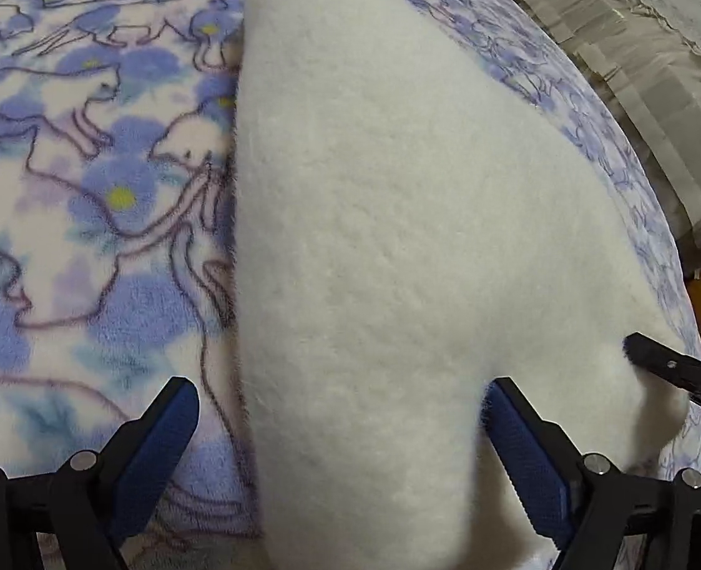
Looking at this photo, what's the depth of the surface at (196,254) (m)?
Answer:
0.156 m.
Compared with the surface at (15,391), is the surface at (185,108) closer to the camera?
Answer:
Nope.
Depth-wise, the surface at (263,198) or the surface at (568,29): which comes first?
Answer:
The surface at (263,198).
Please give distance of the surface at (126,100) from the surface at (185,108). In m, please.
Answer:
0.036 m.
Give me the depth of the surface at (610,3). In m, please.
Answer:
0.797 m.
